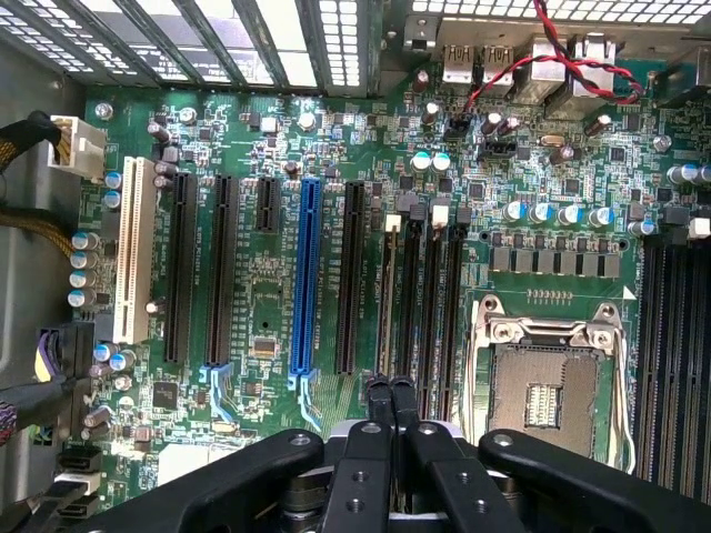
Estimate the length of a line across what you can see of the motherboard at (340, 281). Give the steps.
True size: about 27.1 cm
Opposite edges: (70, 300), (642, 261)
Apparent size = sqrt((642 - 70)^2 + (300 - 261)^2) = 573 px
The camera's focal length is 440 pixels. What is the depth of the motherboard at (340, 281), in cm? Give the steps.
Depth = focal length * true size / apparent size = 440 * 27.1 / 573 = 20.8 cm
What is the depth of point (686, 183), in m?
0.207
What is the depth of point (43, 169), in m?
0.198
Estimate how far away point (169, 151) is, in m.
0.210
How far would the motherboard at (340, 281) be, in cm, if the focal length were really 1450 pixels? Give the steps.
Depth = focal length * true size / apparent size = 1450 * 27.1 / 573 = 68.6 cm
